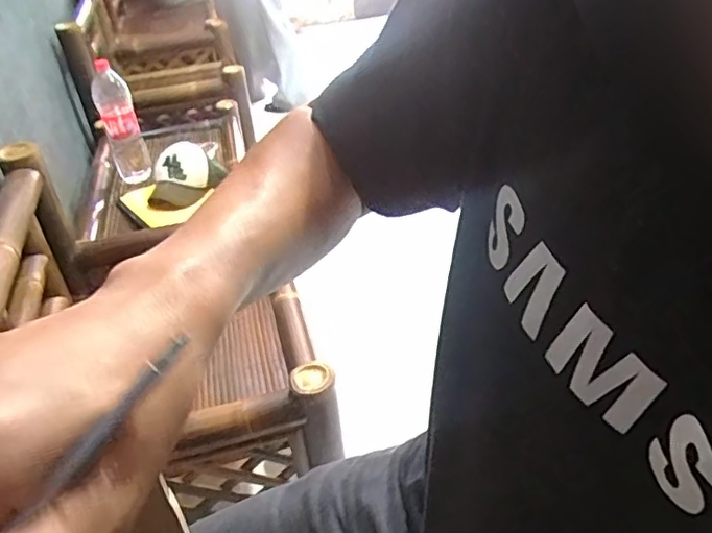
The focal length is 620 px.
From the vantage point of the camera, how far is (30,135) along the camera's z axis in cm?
140.7

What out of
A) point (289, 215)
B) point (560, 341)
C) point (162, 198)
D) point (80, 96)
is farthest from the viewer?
point (80, 96)

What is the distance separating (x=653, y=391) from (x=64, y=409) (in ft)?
0.65

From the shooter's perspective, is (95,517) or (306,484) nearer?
(95,517)

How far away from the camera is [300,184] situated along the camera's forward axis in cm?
35.8

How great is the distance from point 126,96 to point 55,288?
0.61 metres

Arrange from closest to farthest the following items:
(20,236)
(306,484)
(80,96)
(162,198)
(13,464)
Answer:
(13,464)
(306,484)
(20,236)
(162,198)
(80,96)

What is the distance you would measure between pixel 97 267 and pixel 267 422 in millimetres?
548

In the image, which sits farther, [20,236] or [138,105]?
[138,105]

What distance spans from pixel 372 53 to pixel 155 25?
232.7 cm

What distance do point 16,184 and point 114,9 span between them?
184.4 cm

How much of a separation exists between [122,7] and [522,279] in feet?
9.07

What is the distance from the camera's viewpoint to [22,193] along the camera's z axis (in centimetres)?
100.9

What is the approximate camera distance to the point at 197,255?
0.859 feet

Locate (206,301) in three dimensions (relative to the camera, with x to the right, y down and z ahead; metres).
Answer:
(-0.058, 0.014, 0.239)

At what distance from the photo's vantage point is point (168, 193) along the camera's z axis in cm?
142.8

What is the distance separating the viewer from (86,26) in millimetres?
1796

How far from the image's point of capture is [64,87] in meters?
1.68

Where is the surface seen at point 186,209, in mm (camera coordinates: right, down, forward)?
(-385, -130, 1401)

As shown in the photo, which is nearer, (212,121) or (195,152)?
(195,152)

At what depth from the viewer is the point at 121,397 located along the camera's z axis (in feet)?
0.59

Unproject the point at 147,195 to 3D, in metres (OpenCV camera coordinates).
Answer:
(-0.490, -0.167, 1.453)

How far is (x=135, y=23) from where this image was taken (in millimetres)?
2449
